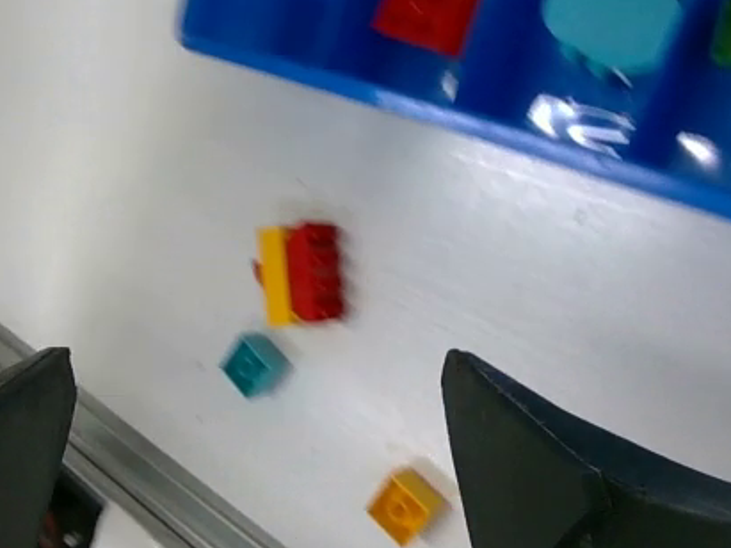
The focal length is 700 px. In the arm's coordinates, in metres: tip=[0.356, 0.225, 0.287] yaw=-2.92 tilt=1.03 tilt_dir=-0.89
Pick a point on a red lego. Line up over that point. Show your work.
Red lego: at (422, 11)
Going straight down, the gripper lands at: (583, 317)
Gap right in the picture ≈ -0.069 m
Gap up in the picture ≈ 0.160 m
Picture right, in the arm's axes = (cos(yaw), sin(yaw)) = (cos(-2.92), sin(-2.92)) = (-0.976, -0.220)
Picture up, in the arm's axes = (-sin(yaw), cos(yaw)) = (0.220, -0.976)
Move = gap right × picture right + gap up × picture up = -0.069 × (-0.976, -0.220) + 0.160 × (0.220, -0.976) = (0.103, -0.141) m
Target = tip + move = (0.356, 0.225) + (0.103, -0.141) = (0.459, 0.084) m
Length of the move = √(0.103² + (-0.141)²) = 0.175 m
Lined up before the move (within 0.02 m)? 0.175 ≥ 0.02, so no
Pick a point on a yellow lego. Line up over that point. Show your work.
Yellow lego: at (406, 504)
Going straight down, the gripper lands at: (583, 317)
Gap right in the picture ≈ -0.094 m
Gap up in the picture ≈ -0.111 m
Picture right, in the arm's axes = (cos(yaw), sin(yaw)) = (cos(-2.92), sin(-2.92)) = (-0.976, -0.220)
Picture up, in the arm's axes = (-sin(yaw), cos(yaw)) = (0.220, -0.976)
Move = gap right × picture right + gap up × picture up = -0.094 × (-0.976, -0.220) + (-0.111) × (0.220, -0.976) = (0.067, 0.129) m
Target = tip + move = (0.356, 0.225) + (0.067, 0.129) = (0.423, 0.354) m
Length of the move = √(0.067² + 0.129²) = 0.145 m
Lined up before the move (within 0.02 m)? 0.145 ≥ 0.02, so no
